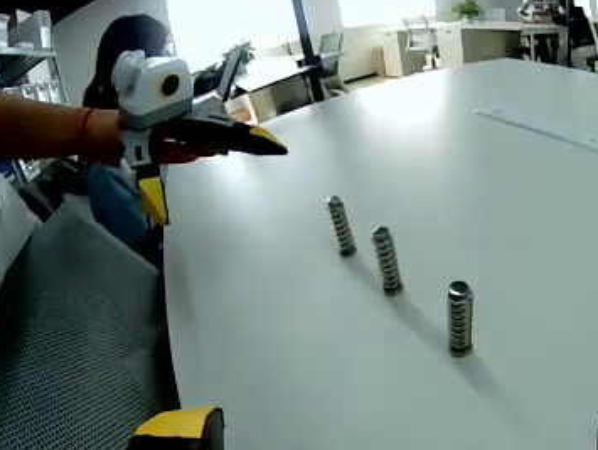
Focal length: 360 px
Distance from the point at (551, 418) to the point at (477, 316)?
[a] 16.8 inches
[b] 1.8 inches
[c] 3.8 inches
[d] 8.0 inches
c

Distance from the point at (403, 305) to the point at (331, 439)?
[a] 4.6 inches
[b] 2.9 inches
a

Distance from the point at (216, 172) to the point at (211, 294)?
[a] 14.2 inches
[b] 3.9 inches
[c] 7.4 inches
a

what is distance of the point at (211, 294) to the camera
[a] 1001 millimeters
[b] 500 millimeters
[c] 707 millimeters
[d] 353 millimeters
d

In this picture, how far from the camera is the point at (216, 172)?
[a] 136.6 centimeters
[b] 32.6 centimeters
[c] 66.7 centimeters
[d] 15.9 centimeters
c

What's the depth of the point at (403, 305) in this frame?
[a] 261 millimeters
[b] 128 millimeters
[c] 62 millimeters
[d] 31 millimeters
a

